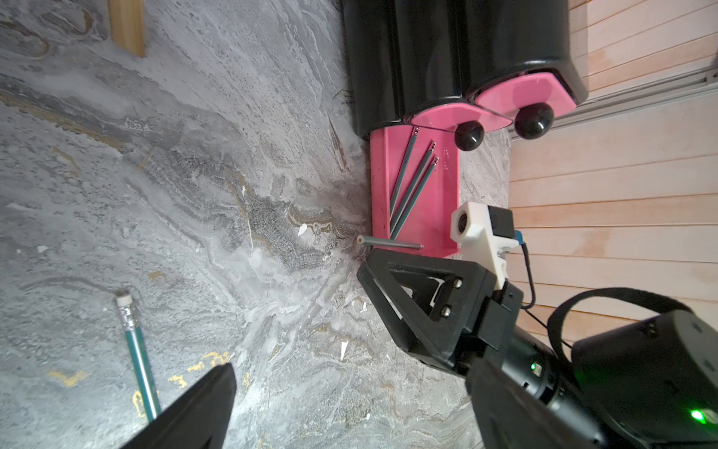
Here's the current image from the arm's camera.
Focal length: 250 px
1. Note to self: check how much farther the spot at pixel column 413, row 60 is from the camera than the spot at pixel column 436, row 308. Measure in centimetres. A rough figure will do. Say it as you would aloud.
Three centimetres
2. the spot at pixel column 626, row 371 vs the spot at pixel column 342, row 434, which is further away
The spot at pixel column 342, row 434
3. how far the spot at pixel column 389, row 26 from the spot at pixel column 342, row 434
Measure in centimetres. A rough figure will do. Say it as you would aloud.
Thirty-eight centimetres
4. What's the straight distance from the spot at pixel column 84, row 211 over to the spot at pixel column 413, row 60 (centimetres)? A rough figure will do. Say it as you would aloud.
Twenty-five centimetres
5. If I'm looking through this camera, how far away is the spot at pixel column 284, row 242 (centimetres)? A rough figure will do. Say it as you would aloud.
Twenty-two centimetres
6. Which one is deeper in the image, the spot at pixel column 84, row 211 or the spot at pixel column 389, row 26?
The spot at pixel column 389, row 26
